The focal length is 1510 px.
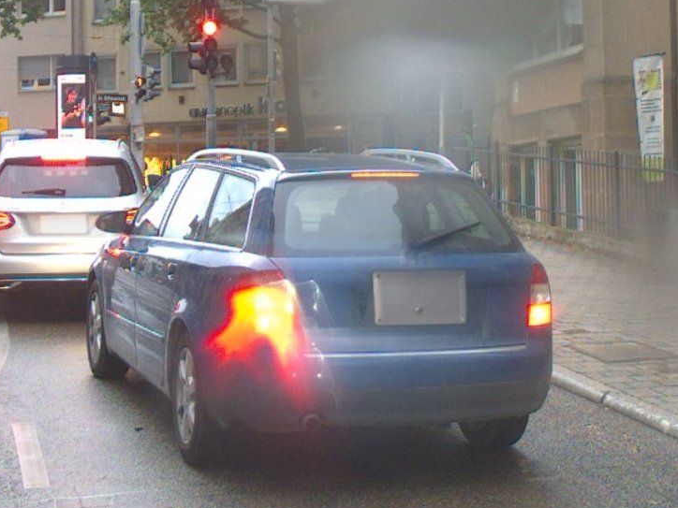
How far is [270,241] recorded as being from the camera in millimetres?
6783

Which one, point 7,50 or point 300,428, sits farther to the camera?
point 7,50

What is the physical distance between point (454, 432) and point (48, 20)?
192 ft

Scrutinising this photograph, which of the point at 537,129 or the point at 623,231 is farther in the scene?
the point at 537,129

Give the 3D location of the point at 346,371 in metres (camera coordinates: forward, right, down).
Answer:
(6.60, 0.03, 0.48)

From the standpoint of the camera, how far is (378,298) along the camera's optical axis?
22.0 ft

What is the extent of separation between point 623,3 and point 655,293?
629cm

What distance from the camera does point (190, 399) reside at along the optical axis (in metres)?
7.45

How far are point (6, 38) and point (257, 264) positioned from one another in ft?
198

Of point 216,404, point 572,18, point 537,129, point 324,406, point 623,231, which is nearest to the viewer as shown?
point 324,406

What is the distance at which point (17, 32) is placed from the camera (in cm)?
5330

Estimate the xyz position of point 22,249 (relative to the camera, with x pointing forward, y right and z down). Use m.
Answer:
(12.46, -2.61, -0.03)

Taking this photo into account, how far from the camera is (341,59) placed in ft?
211

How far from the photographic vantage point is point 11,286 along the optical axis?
1246cm

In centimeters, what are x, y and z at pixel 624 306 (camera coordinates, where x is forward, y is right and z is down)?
(1289, 240, 41)

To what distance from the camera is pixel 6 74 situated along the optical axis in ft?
212

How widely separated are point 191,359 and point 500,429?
1.56m

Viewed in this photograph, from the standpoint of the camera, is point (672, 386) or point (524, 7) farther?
point (524, 7)

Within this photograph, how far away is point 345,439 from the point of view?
665cm

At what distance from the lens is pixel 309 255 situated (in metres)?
6.69

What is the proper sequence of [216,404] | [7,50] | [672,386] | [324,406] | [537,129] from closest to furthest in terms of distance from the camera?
[324,406], [216,404], [672,386], [537,129], [7,50]

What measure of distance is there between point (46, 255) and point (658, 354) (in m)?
5.08

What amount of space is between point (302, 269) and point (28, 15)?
60107 mm
